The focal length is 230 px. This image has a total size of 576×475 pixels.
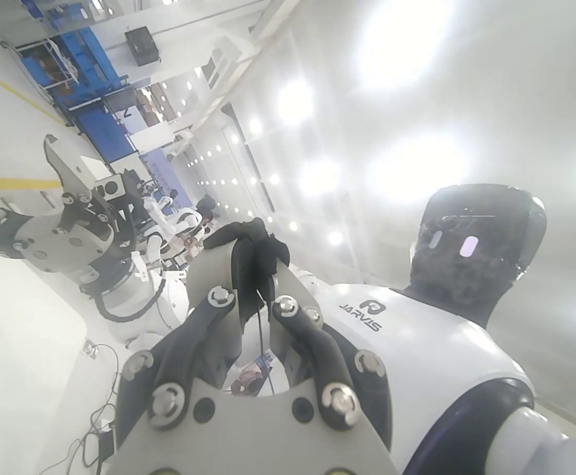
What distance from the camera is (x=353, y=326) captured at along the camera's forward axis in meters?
0.342

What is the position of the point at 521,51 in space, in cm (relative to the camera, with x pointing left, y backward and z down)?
(-263.2, -310.3, -212.2)

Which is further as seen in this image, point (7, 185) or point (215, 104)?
point (215, 104)

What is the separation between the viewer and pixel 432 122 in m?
3.854

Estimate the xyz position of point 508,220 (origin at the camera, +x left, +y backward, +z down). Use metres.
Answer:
(-0.348, -0.419, -0.025)

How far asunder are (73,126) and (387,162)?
6375 millimetres

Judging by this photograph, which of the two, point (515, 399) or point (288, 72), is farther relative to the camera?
point (288, 72)

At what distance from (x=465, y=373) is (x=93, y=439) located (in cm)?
182.5

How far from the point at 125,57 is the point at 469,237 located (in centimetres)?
638.1

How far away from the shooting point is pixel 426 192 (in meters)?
4.295

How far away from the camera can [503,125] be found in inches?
135.50

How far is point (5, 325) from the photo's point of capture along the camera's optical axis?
36.5 centimetres

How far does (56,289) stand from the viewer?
152.4 centimetres

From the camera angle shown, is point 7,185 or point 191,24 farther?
point 191,24

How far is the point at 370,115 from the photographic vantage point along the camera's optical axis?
4338 mm

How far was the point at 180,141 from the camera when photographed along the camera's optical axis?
6.601 meters

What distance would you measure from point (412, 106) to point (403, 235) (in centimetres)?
219.8
